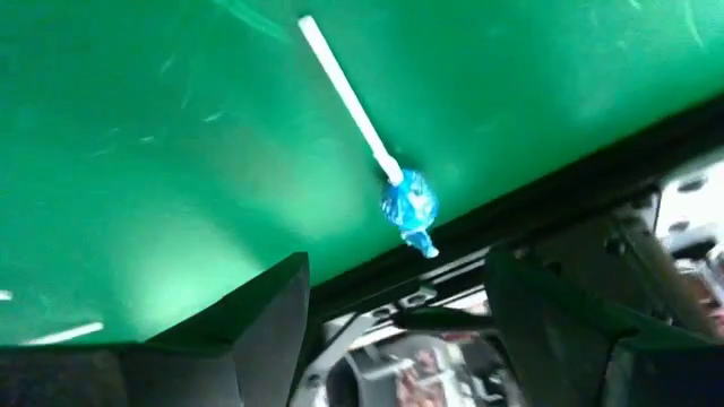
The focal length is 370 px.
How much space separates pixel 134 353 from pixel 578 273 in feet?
0.437

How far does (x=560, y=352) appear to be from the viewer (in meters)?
0.072

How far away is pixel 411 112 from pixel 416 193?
2.7 cm

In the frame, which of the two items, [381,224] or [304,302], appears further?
[381,224]

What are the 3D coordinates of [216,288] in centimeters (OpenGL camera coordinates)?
(-7.3, -4.0, -17.6)

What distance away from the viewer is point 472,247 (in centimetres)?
16.1

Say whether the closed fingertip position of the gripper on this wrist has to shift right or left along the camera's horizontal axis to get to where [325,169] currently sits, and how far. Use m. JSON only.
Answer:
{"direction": "left", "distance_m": 0.025}

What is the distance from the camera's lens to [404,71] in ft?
0.310

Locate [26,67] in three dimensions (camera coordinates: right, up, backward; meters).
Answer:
(-0.067, 0.027, -0.071)

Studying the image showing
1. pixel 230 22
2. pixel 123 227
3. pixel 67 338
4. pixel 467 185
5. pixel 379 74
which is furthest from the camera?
pixel 67 338

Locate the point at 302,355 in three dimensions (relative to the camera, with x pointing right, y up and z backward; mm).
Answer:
(-34, -78, -190)

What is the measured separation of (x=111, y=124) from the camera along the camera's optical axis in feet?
0.283

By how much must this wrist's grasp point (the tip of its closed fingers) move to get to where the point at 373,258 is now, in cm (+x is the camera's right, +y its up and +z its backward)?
(-0.8, -0.8, -7.6)

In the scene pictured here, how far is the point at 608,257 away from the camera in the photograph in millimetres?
124

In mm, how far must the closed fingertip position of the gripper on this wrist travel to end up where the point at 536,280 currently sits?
38

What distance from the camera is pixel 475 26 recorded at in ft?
0.289

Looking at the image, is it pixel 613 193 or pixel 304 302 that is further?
pixel 613 193

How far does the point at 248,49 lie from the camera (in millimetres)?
79

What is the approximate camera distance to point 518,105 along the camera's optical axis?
116 millimetres

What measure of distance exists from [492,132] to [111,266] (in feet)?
0.490

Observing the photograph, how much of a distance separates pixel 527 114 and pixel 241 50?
0.090m

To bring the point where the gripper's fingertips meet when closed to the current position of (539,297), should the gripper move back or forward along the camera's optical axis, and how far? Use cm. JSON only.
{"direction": "back", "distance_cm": 3.1}

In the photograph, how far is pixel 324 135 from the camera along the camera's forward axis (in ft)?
0.350

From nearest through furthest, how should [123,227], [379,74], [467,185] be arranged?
1. [379,74]
2. [123,227]
3. [467,185]

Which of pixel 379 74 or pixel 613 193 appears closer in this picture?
pixel 379 74

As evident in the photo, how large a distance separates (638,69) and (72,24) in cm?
14.7

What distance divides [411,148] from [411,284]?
0.252 feet
